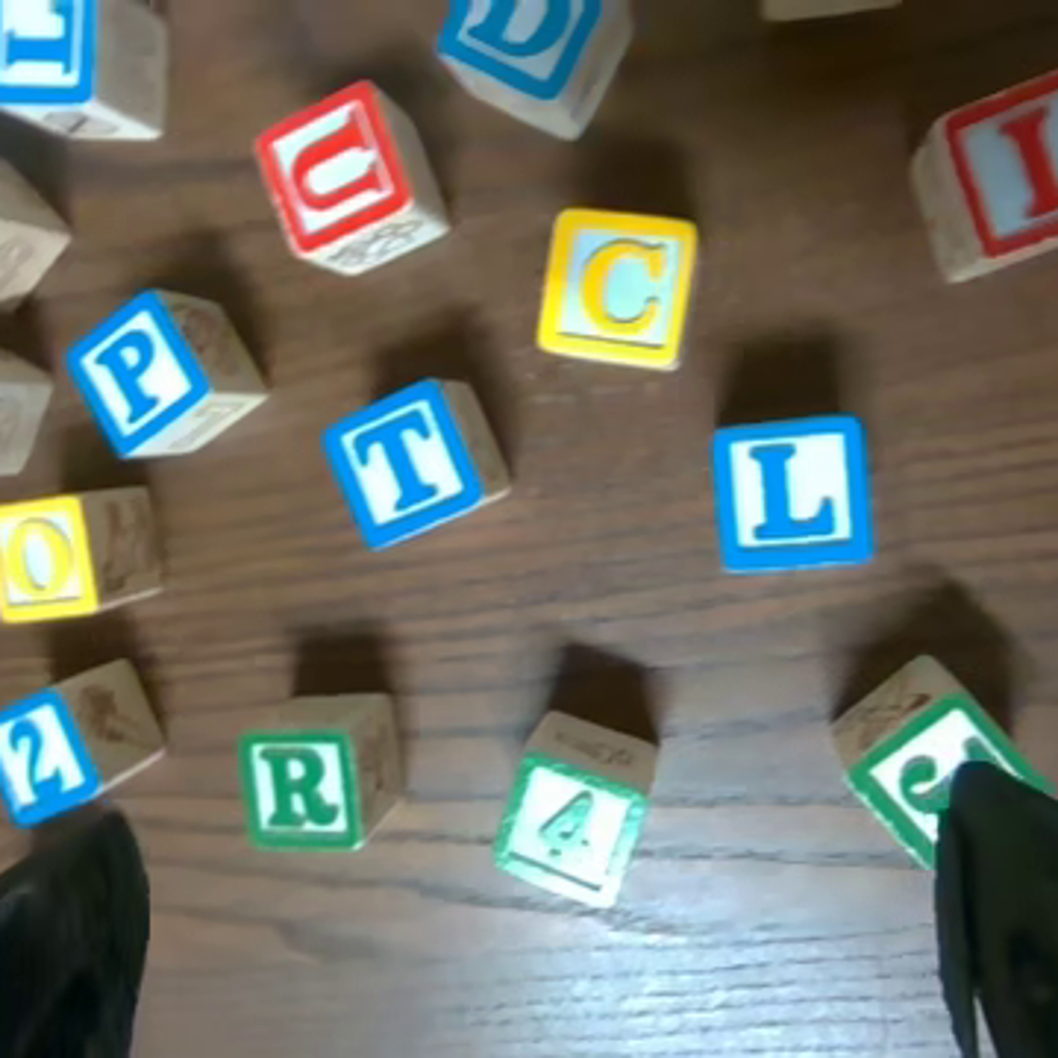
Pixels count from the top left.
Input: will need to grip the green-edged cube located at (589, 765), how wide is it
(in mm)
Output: Somewhere near 29 millimeters.
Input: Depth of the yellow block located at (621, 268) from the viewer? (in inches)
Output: Approximately 7.8 inches.
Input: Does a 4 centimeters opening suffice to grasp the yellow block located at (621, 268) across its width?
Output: Yes
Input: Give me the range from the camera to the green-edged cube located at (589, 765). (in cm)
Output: About 21.7 centimeters.
